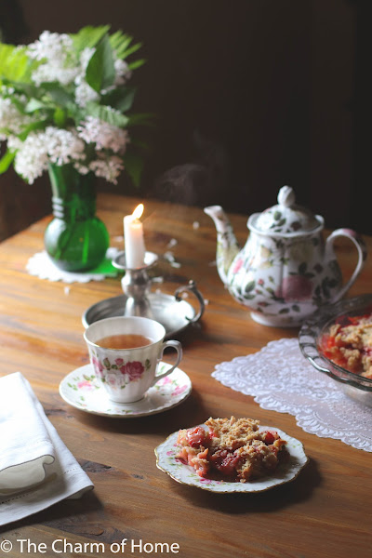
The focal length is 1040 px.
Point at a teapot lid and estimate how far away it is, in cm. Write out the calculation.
Location: (285, 217)
Endpoints: (248, 219), (322, 218)
Size in the image = √((322 − 248)² + (219 − 218)²) = 74 px
Actual size ≈ 9.7 cm
Distance from the camera = focal length × actual size ÷ size in the image = 1040 × 9.7 ÷ 74 = 136.3 cm
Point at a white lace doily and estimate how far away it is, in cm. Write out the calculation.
Location: (58, 274)
Endpoints: (26, 268), (116, 272)
Size in the image = √((116 − 26)² + (272 − 268)²) = 90 px
Actual size ≈ 13.9 cm
Distance from the camera = focal length × actual size ÷ size in the image = 1040 × 13.9 ÷ 90 = 160.6 cm
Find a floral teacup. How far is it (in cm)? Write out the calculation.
Location: (128, 361)
Endpoints: (99, 320), (152, 385)
Size in the image = √((152 − 99)² + (385 − 320)²) = 84 px
Actual size ≈ 9.6 cm
Distance from the camera = focal length × actual size ÷ size in the image = 1040 × 9.6 ÷ 84 = 118.9 cm
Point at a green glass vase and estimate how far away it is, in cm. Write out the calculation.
Location: (74, 221)
Endpoints: (68, 165), (80, 271)
Size in the image = √((80 − 68)² + (271 − 165)²) = 107 px
Actual size ≈ 16.1 cm
Distance from the camera = focal length × actual size ÷ size in the image = 1040 × 16.1 ÷ 107 = 156.5 cm
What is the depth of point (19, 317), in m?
1.457
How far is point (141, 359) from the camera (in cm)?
118.9
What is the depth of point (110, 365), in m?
1.185
